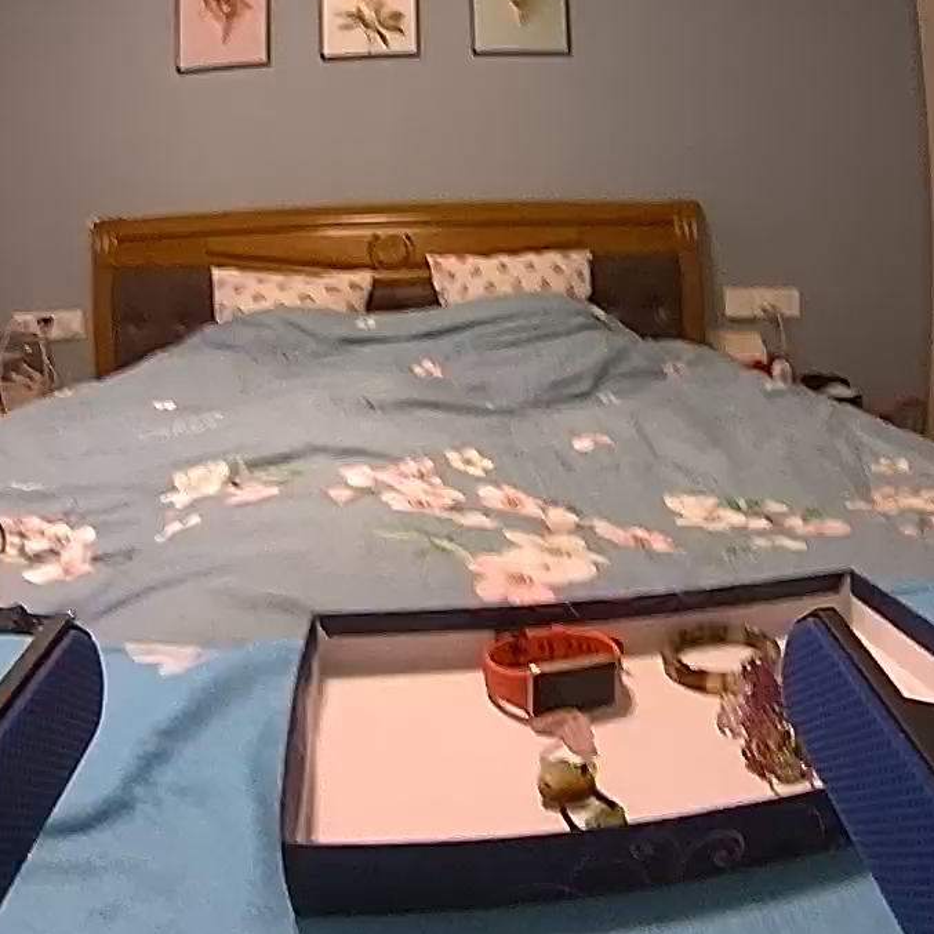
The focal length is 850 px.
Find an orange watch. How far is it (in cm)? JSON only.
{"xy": [518, 684], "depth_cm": 35.9}
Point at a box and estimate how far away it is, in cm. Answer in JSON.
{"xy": [411, 784], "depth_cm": 31.1}
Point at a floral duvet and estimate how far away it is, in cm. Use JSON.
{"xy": [135, 491], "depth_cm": 100.9}
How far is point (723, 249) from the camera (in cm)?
247.5
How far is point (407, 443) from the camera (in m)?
1.118
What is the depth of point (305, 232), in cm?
238.1
